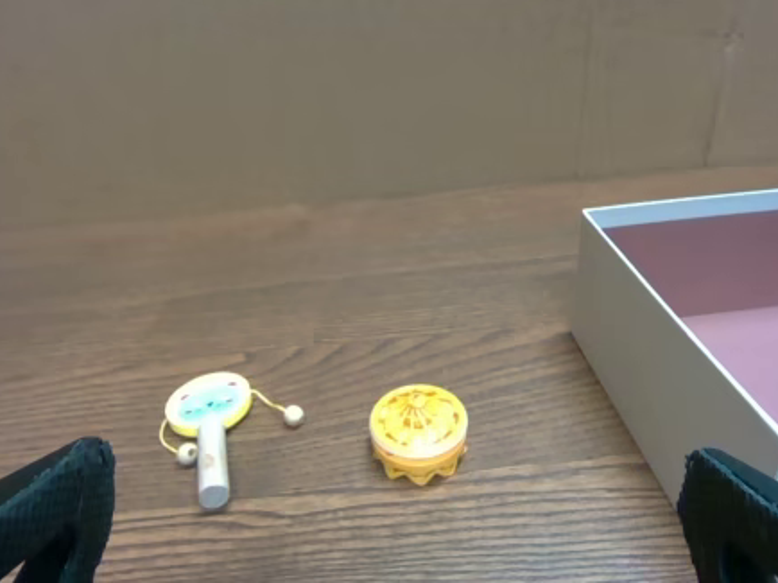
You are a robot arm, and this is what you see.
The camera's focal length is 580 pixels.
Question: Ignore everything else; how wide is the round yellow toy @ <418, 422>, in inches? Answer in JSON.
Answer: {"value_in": 2}

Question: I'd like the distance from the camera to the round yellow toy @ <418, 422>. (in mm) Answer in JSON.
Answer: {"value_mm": 305}

